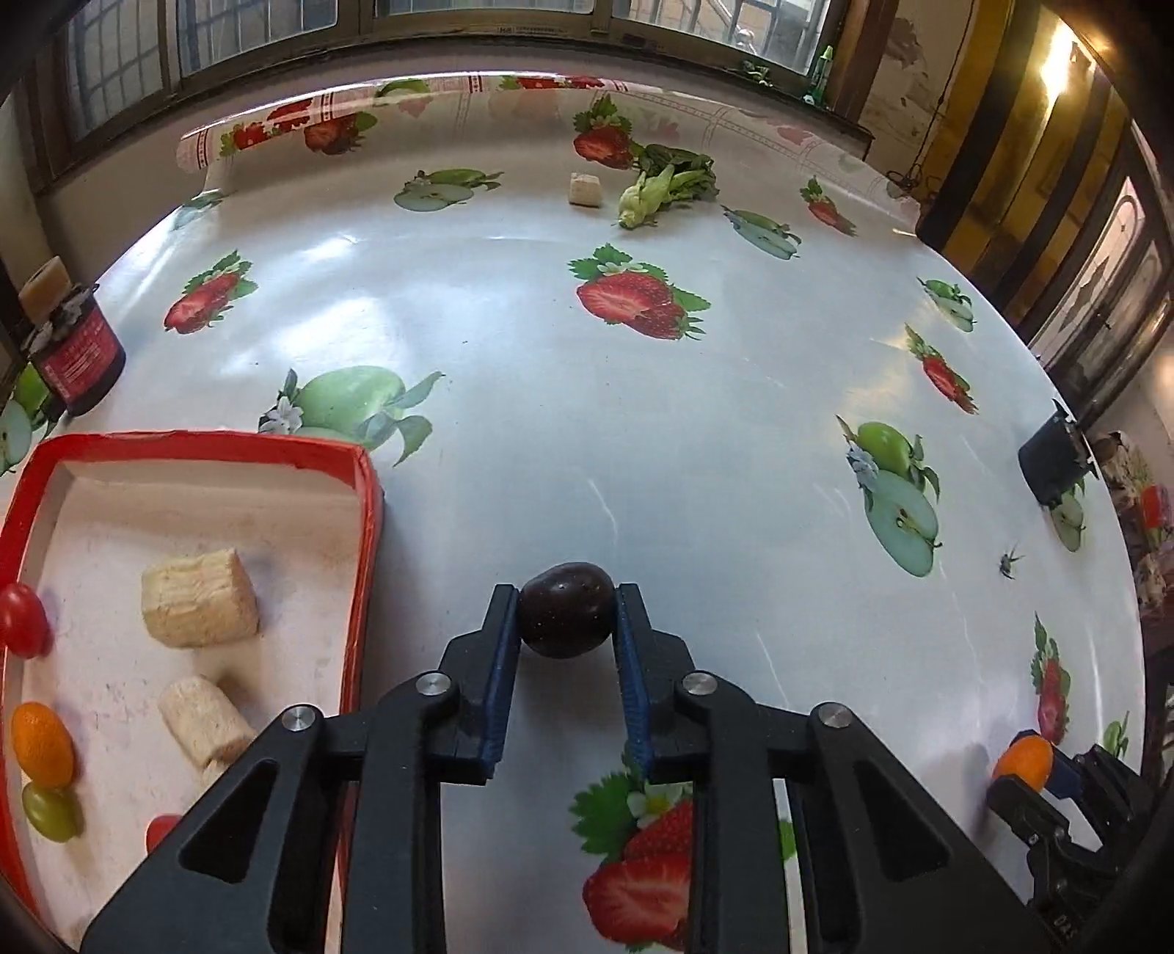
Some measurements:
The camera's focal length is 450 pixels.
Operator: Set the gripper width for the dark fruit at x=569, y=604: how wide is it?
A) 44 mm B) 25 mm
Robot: B) 25 mm
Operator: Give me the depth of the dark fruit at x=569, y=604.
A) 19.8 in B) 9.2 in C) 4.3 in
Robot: C) 4.3 in
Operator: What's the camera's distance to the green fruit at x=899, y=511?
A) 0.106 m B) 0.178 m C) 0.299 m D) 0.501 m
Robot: B) 0.178 m
